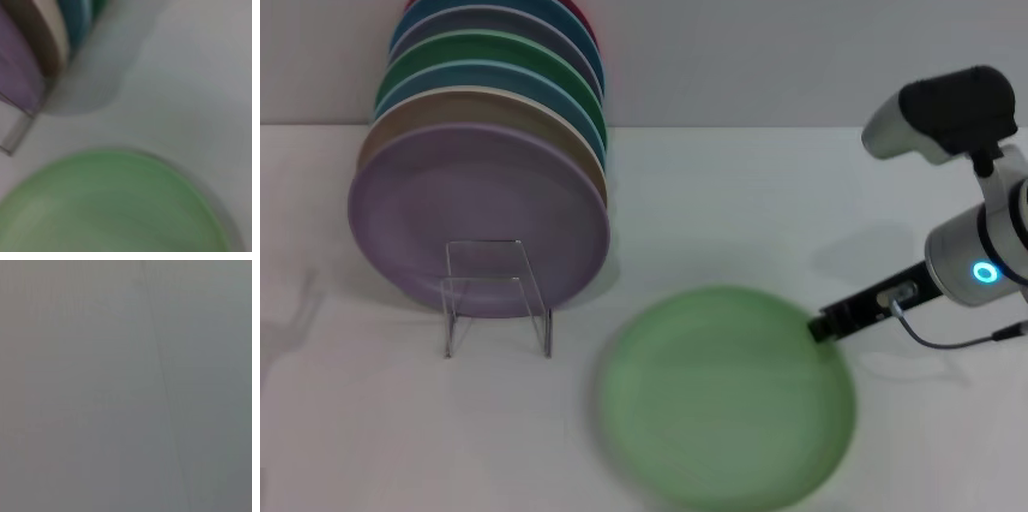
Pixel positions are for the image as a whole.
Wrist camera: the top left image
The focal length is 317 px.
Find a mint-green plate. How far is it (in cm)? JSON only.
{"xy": [104, 205], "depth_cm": 24.0}
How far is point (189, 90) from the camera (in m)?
0.27
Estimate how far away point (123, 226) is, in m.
0.23
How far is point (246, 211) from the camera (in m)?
0.22
